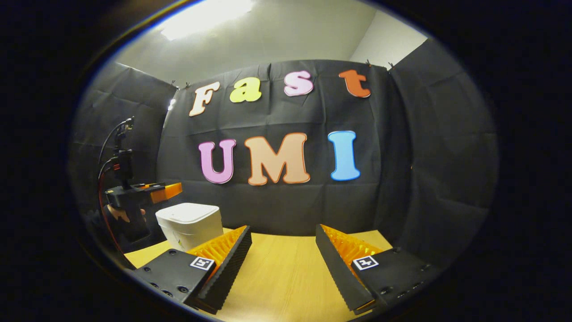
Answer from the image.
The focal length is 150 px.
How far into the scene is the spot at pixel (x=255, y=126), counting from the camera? approx. 0.844 m
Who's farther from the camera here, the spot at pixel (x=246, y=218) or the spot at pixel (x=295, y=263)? the spot at pixel (x=246, y=218)
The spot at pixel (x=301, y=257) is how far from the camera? approx. 0.536 m
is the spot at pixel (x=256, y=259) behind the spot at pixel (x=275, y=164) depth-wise no
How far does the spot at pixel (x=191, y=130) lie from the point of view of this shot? approx. 0.925 m
